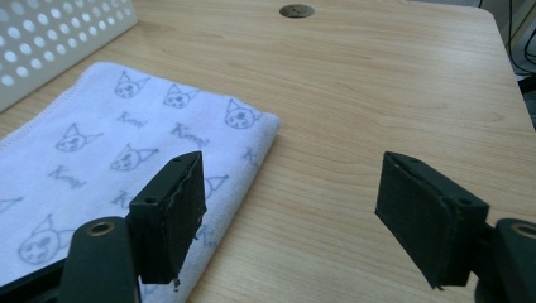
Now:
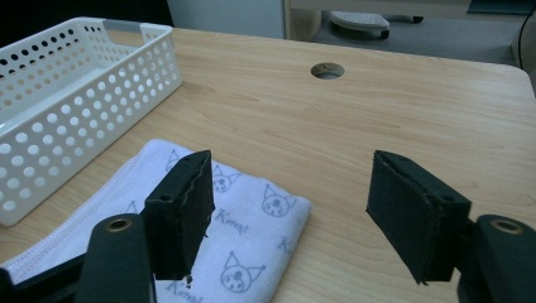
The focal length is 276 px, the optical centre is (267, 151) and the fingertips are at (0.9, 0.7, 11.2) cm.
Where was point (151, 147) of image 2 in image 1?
[96, 68]
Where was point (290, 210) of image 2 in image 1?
[256, 122]
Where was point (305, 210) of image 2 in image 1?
[272, 124]
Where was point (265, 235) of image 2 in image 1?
[228, 147]
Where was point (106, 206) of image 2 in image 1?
[41, 128]
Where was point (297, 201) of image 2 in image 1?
[264, 115]
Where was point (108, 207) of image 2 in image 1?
[42, 129]
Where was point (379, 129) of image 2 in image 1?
[350, 60]
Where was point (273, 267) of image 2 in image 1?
[237, 176]
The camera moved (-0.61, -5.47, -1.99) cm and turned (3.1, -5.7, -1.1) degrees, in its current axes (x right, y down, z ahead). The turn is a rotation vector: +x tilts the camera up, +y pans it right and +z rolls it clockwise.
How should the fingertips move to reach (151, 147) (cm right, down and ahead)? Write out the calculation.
Match in image 1: (96, 68)
Lens distortion: small
Without the rotation = (96, 68) rotated by (-3.1, 5.7, 1.1) degrees = (135, 85)
Shift in y = 85 − 147 = -62 px
Pixels from centre = 85 − 151 = -66 px
Depth = (focal length × move down − pixels from centre × move ahead) ÷ shift = (276 × (-5.47) − (-66) × (-1.99)) ÷ (-62) = (-1509.72 − 131.34) ÷ (-62) = -1641.06 ÷ (-62) = 26.5 cm
Right of the camera = (x − centre x) × depth ÷ focal length = (151 − 267) × 26.5 ÷ 276 = -11.1 cm
Down from the camera = (y − centre y) × depth ÷ focal length = (147 − 151) × 26.5 ÷ 276 = -0.4 cm
Offset = (right, down, depth) − fingertips = (-11.1, -0.4, 26.5) − (0.9, 0.7, 11.2) = (-12.0, -1.1, 15.3) cm
Is that point where the fingertips would close? no
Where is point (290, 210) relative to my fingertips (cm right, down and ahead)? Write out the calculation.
Match in image 1: (256, 122)
Lens distortion: small
Without the rotation = (256, 122) rotated by (-3.1, 5.7, 1.1) degrees = (284, 137)
Shift in y = 137 − 210 = -73 px
Pixels from centre = 137 − 151 = -14 px
Depth = (focal length × move down − pixels from centre × move ahead) ÷ shift = (276 × (-5.47) − (-14) × (-1.99)) ÷ (-73) = (-1509.72 − 27.86) ÷ (-73) = -1537.58 ÷ (-73) = 21.1 cm
Right of the camera = (x − centre x) × depth ÷ focal length = (290 − 267) × 21.1 ÷ 276 = 1.8 cm
Down from the camera = (y − centre y) × depth ÷ focal length = (210 − 151) × 21.1 ÷ 276 = 4.5 cm
Offset = (right, down, depth) − fingertips = (1.8, 4.5, 21.1) − (0.9, 0.7, 11.2) = (0.9, 3.8, 9.9) cm
Is that point where the fingertips would close? no
